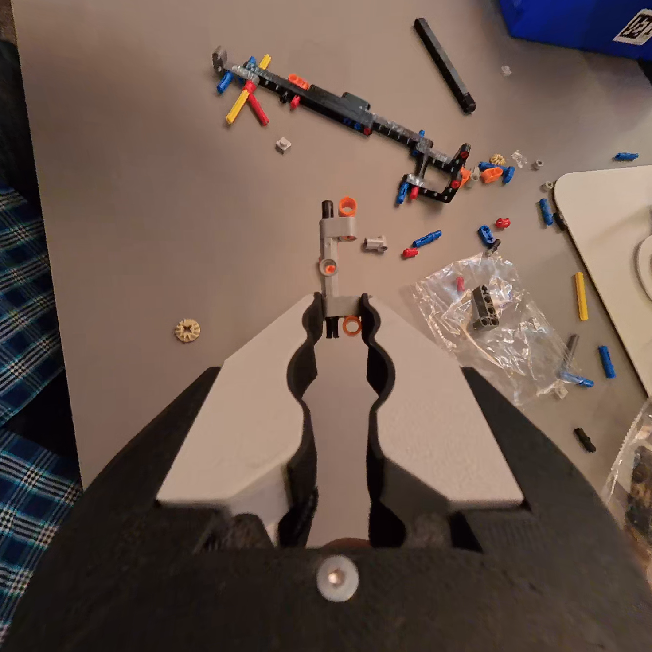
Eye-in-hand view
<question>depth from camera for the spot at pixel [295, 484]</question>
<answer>0.071 metres</answer>
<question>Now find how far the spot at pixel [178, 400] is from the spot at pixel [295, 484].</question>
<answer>0.034 metres</answer>
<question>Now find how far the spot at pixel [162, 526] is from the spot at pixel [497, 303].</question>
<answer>0.242 metres</answer>
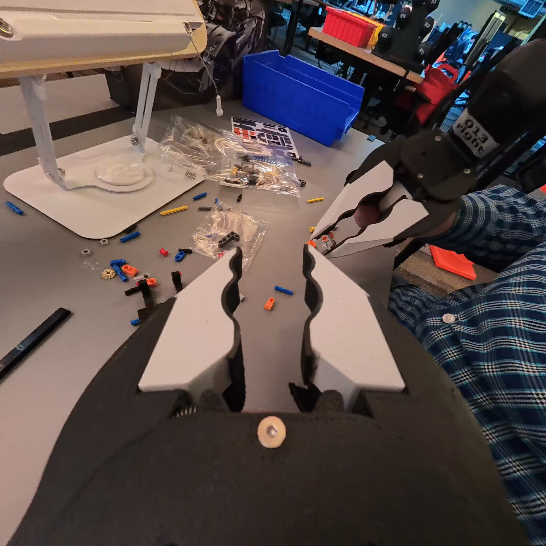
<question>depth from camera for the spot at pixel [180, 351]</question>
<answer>0.071 metres</answer>
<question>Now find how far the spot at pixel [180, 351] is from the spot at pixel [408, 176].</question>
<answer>0.245 metres</answer>
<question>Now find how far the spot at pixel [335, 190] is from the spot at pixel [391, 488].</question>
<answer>0.502 metres</answer>
